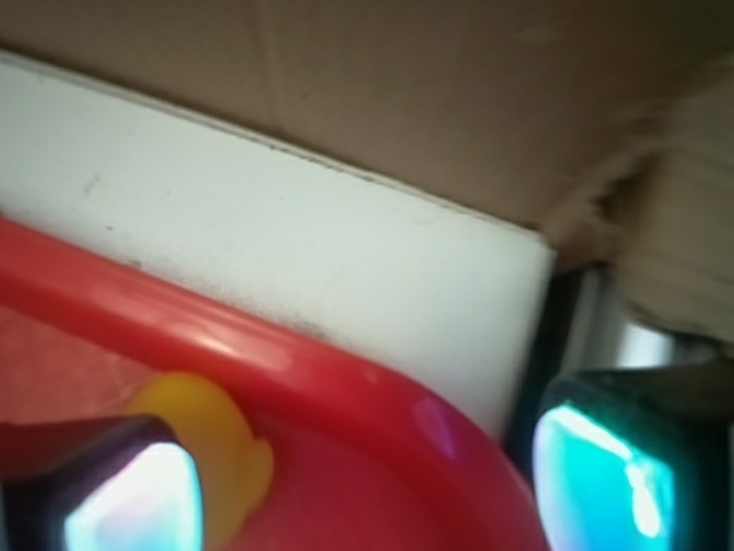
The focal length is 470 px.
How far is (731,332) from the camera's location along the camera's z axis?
0.10 m

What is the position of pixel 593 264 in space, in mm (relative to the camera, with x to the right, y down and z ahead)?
(57, -3, 115)

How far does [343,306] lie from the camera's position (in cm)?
11.4

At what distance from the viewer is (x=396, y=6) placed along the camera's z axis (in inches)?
2.87

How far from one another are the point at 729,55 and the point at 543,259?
6.7 centimetres

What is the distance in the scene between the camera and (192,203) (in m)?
0.12

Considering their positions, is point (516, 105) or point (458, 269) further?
point (458, 269)

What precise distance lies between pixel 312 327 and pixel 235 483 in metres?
0.04

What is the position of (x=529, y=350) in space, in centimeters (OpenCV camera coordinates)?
(4.0, 1.9, 11.5)

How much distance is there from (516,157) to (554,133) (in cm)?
1.1

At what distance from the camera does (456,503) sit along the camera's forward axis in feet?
0.28

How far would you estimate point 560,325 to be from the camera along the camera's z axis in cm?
11.8

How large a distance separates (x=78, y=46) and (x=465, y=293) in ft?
0.37

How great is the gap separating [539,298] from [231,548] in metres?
0.09

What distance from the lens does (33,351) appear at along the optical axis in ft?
0.33

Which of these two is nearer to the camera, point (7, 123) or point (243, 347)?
point (243, 347)

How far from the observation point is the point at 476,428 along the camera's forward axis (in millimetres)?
85

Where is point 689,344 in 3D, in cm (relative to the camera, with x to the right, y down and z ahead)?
(7.3, 1.6, 10.2)

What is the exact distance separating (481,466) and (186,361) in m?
0.06

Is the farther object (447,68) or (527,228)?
(527,228)

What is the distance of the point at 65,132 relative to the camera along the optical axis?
11.9 centimetres
